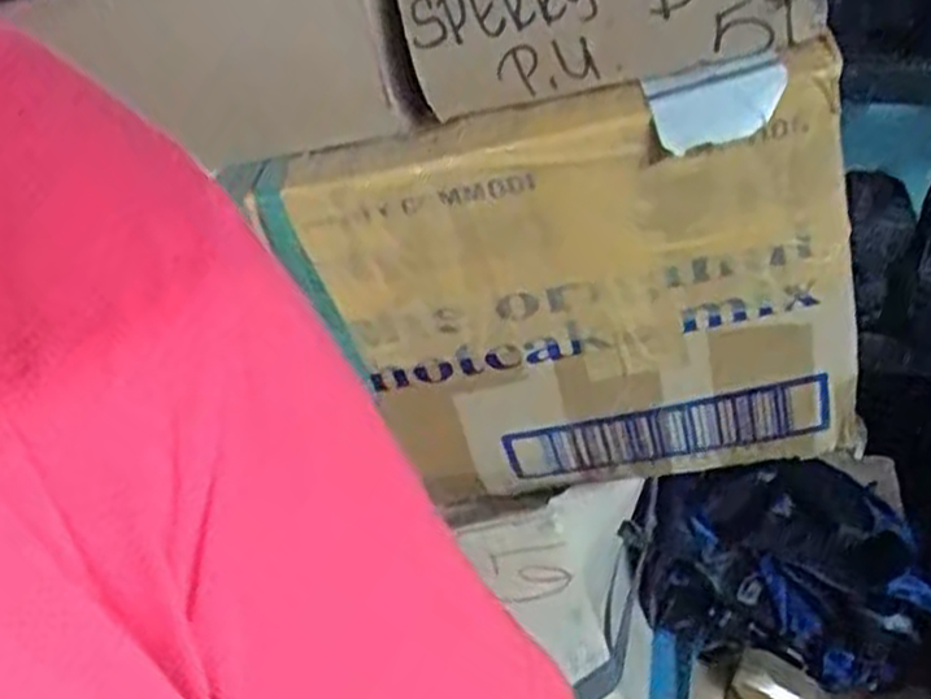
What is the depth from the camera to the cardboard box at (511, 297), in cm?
47.0
